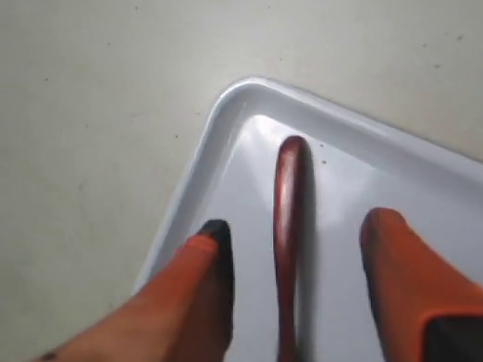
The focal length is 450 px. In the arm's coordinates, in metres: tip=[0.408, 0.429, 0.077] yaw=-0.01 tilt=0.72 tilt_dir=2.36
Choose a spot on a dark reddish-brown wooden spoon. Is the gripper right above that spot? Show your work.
Dark reddish-brown wooden spoon: at (289, 193)
Spot straight below the gripper: (401, 231)
Error right in the image ≈ -0.047 m
Error up in the image ≈ 0.015 m
Image right, in the arm's axes = (cos(yaw), sin(yaw)) = (cos(-0.01), sin(-0.01)) = (1.000, -0.010)
Image up, in the arm's axes = (-sin(yaw), cos(yaw)) = (0.010, 1.000)
Move = error right × image right + error up × image up = -0.047 × (1.000, -0.010) + 0.015 × (0.010, 1.000) = (-0.047, 0.015) m
New position = tip + move = (0.408, 0.429) + (-0.047, 0.015) = (0.361, 0.444) m
Distance to move = √((-0.047)² + 0.015²) = 0.049 m
Lined up (within 0.02 m)? 0.049 ≥ 0.02, so no
